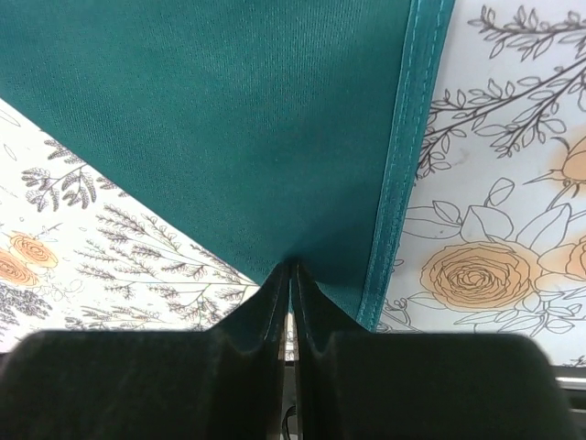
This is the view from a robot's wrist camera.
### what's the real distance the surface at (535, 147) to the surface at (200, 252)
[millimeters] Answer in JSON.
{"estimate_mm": 128}

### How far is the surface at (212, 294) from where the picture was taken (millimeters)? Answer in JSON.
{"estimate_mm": 183}

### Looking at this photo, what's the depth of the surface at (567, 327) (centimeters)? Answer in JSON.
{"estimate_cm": 13.7}

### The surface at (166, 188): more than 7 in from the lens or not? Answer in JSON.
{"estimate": false}

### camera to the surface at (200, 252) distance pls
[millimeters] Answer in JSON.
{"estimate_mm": 160}

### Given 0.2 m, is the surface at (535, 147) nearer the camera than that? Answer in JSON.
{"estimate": true}

